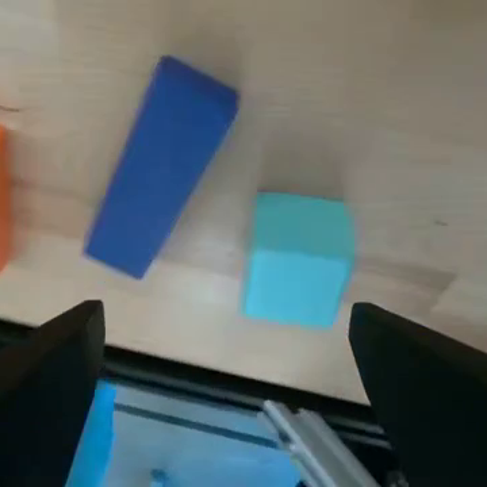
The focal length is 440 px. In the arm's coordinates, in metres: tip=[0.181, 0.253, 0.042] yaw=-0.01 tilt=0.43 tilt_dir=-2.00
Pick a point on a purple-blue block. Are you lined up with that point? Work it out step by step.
Purple-blue block: at (187, 112)
Where the gripper would land: (245, 232)
Error right in the image ≈ -0.019 m
Error up in the image ≈ 0.033 m
Image right, in the arm's axes = (cos(yaw), sin(yaw)) = (cos(-0.01), sin(-0.01)) = (1.000, -0.010)
Image up, in the arm's axes = (-sin(yaw), cos(yaw)) = (0.010, 1.000)
Move = error right × image right + error up × image up = -0.019 × (1.000, -0.010) + 0.033 × (0.010, 1.000) = (-0.019, 0.033) m
Goal = tip + move = (0.181, 0.253) + (-0.019, 0.033) = (0.162, 0.286) m
Distance to move = √((-0.019)² + 0.033²) = 0.038 m
Lined up (within 0.02 m)? 0.038 ≥ 0.02, so no
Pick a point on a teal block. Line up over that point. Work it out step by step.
Teal block: at (302, 252)
Where the gripper would land: (245, 232)
Error right in the image ≈ 0.016 m
Error up in the image ≈ 0.002 m
Image right, in the arm's axes = (cos(yaw), sin(yaw)) = (cos(-0.01), sin(-0.01)) = (1.000, -0.010)
Image up, in the arm's axes = (-sin(yaw), cos(yaw)) = (0.010, 1.000)
Move = error right × image right + error up × image up = 0.016 × (1.000, -0.010) + 0.002 × (0.010, 1.000) = (0.016, 0.002) m
Goal = tip + move = (0.181, 0.253) + (0.016, 0.002) = (0.197, 0.255) m
Distance to move = √(0.016² + 0.002²) = 0.016 m
Lined up before the move (within 0.02 m)? 0.016 < 0.02, so yes
